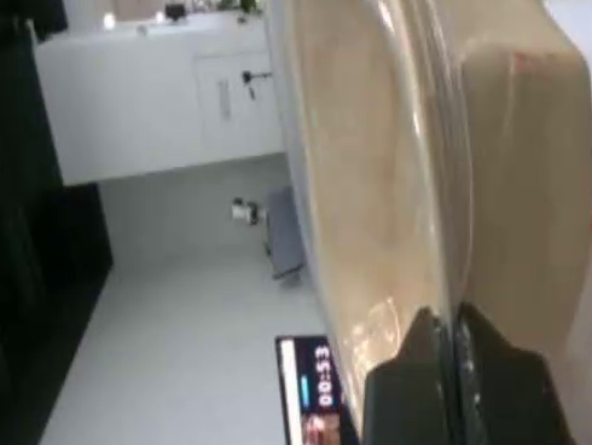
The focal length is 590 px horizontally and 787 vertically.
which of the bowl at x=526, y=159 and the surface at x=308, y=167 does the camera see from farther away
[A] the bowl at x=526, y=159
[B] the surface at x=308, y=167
[B]
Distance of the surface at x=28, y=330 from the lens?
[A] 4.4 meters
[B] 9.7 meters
[A]
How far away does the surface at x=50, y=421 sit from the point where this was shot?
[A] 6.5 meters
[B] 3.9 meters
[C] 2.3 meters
[B]
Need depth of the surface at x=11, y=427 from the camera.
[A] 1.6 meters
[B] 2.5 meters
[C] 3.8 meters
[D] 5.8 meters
[C]
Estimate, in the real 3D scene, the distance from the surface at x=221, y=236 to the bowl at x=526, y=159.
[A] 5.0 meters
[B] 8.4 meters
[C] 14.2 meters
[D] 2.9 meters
[A]
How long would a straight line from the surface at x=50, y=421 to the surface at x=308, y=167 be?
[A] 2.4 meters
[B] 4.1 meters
[B]
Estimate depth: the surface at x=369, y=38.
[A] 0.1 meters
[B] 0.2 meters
[B]
